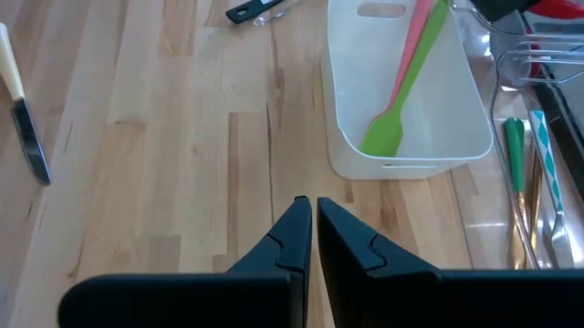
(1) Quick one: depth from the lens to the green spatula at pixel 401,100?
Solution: 12.5 in
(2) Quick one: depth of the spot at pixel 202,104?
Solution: 13.3 in
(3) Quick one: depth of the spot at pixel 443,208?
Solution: 12.6 in
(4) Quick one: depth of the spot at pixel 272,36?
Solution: 15.2 in
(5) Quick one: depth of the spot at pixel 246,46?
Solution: 14.8 in
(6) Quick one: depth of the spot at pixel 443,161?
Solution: 10.1 in
